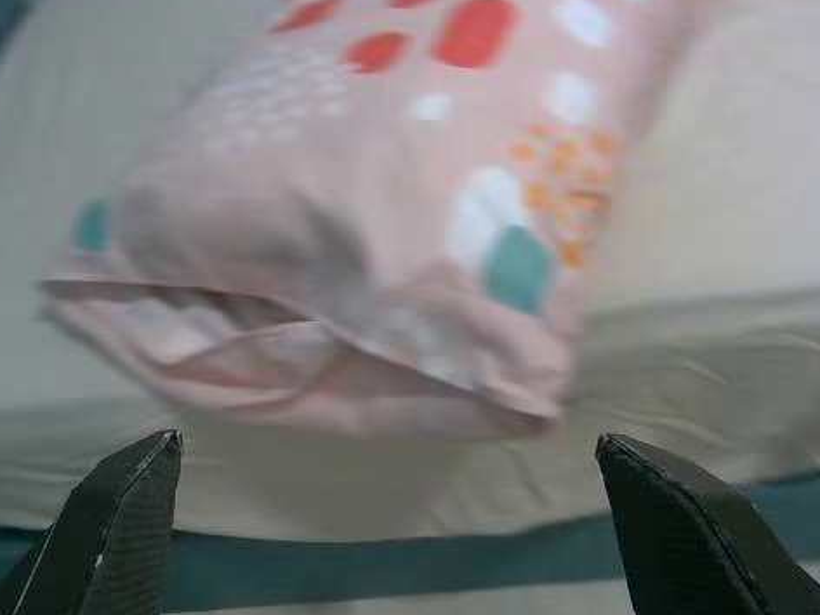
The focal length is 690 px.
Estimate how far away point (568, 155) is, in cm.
44.8
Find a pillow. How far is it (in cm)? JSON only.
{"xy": [346, 244], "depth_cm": 43.5}
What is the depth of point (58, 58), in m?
0.92
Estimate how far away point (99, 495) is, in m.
0.09
